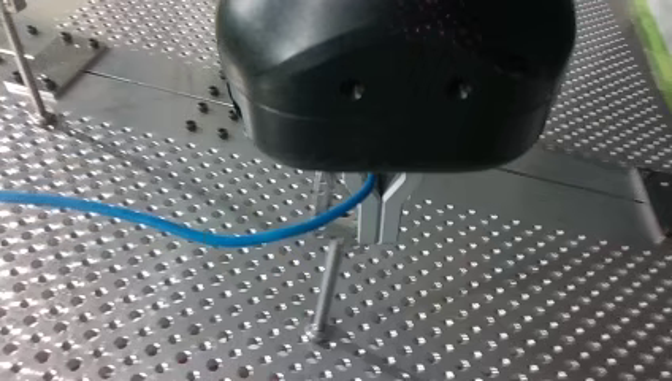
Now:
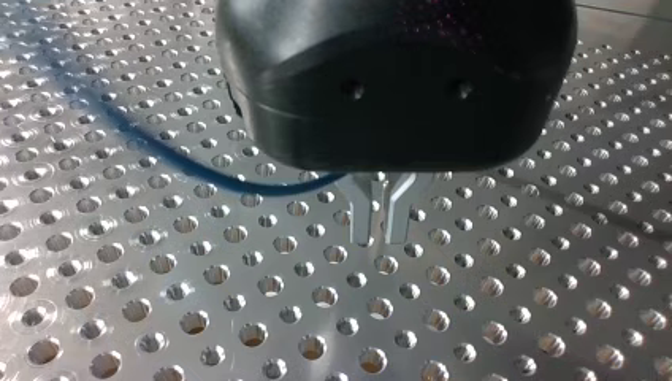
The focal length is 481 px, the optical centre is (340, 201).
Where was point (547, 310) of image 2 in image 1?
out of view
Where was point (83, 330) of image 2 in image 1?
out of view
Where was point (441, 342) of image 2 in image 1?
out of view
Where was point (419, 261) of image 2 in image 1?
out of view
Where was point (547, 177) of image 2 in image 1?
[414, 364]
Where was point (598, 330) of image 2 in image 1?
out of view
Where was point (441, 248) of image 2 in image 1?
out of view
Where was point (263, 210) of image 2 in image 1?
out of view
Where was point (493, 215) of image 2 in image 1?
out of view
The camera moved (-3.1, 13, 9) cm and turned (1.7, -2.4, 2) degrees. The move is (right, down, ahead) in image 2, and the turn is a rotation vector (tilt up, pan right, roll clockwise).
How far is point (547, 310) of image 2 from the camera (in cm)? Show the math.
Match in image 1: out of view, so can't triangulate
Depth by eye ≈ 17.8 cm
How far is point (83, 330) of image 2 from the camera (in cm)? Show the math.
Match in image 1: out of view, so can't triangulate
Depth by eye ≈ 15.6 cm
